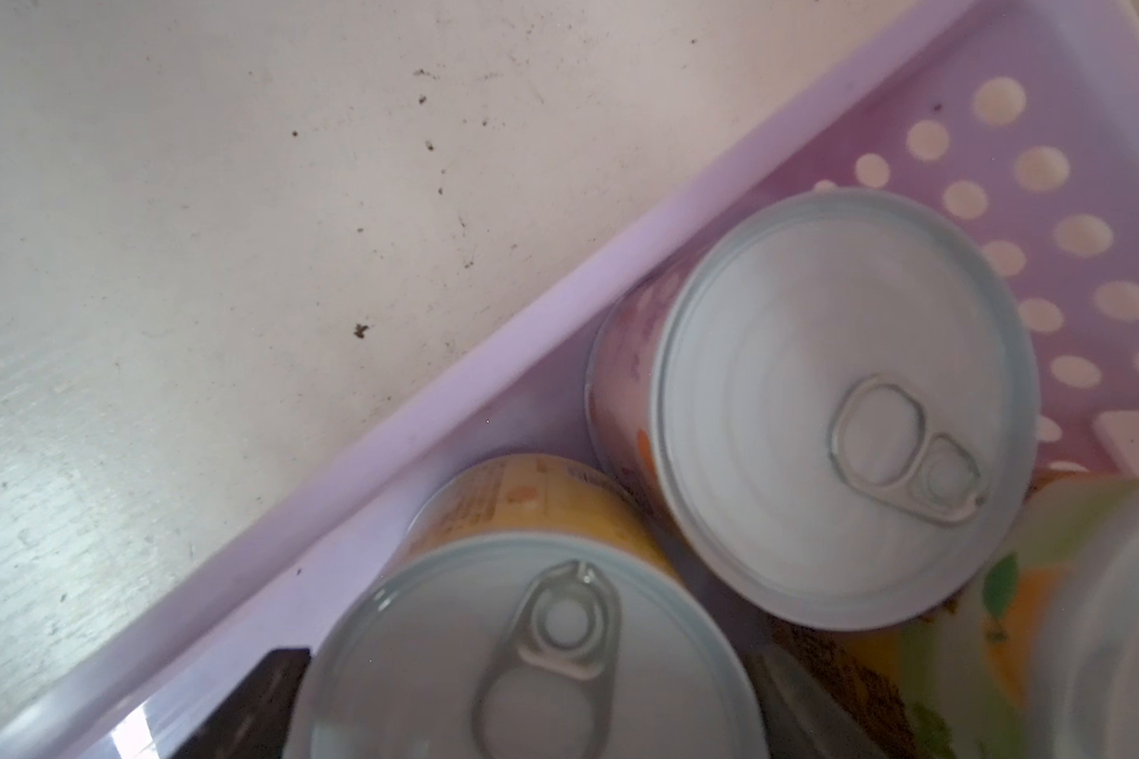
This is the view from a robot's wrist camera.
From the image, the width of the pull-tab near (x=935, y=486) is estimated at 1.8 centimetres.
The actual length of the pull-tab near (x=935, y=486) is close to 2.9 centimetres.
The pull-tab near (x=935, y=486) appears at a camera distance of 9.6 centimetres.
